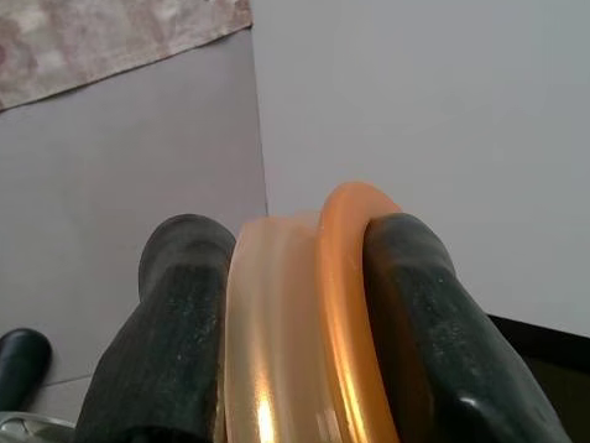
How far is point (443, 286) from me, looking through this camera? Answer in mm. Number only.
69

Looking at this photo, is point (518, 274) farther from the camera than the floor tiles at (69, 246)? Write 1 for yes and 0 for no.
0

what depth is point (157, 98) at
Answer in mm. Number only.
645

